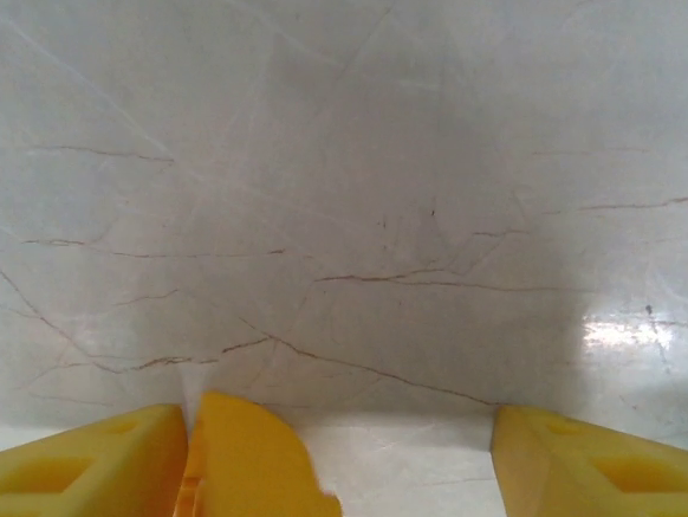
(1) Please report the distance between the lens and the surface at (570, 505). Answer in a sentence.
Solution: The estimated depth of the surface at (570, 505) from the camera is 63 millimeters.
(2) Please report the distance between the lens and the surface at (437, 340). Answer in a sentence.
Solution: The image puts the surface at (437, 340) at a depth of 87 millimeters.
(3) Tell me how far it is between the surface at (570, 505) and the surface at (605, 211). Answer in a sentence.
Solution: The vector from the surface at (570, 505) to the surface at (605, 211) has a length of 45 millimeters.
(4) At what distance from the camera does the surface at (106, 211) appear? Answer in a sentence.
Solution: In this image, the depth of the surface at (106, 211) is roughly 80 millimeters.
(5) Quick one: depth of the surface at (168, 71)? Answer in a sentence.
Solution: The surface at (168, 71) appears at a camera distance of 71 millimeters.
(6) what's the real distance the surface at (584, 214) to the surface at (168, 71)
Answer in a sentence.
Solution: Going straight from the surface at (584, 214) to the surface at (168, 71) covers 71 millimeters.
